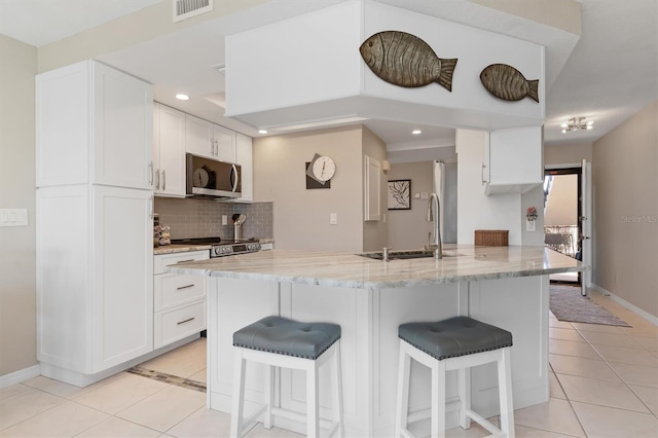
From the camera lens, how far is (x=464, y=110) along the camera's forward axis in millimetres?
2018

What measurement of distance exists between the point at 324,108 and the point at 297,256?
0.90 m

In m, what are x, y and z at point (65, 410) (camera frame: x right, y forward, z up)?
(-1.59, 2.13, -1.16)

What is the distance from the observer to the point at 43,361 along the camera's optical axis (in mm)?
2590

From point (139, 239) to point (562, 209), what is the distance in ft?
21.0

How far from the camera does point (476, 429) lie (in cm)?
191

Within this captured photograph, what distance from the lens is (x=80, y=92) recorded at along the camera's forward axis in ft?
7.97

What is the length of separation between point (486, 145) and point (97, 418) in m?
3.03

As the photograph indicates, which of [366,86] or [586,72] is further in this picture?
[586,72]

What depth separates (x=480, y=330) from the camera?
5.33 ft

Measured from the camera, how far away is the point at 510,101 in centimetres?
209

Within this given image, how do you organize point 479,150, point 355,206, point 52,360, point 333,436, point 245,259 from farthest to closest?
1. point 355,206
2. point 479,150
3. point 52,360
4. point 245,259
5. point 333,436

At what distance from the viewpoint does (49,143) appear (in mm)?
2549

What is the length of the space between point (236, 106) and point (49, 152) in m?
1.57

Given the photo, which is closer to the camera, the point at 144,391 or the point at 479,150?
the point at 144,391

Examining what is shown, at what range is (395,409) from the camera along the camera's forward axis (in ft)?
5.87

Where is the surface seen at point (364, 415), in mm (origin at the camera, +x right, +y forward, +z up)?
(175, 1744, -974)

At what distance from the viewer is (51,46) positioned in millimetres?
2559

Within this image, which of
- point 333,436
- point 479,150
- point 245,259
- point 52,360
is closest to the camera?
point 333,436

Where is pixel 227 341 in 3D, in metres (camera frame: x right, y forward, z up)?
(-0.60, 2.08, -0.72)

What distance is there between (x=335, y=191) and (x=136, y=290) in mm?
2249

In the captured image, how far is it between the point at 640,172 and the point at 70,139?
567 centimetres

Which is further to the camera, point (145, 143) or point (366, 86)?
point (145, 143)
